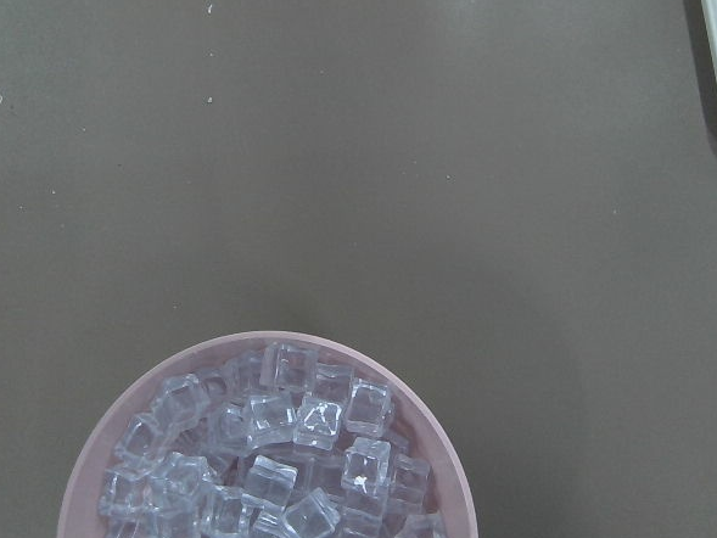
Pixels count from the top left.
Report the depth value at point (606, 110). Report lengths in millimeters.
391mm

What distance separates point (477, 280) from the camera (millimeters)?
377mm

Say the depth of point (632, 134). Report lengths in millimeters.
388mm

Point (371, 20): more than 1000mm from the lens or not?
no

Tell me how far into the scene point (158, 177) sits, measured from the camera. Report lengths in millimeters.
395mm

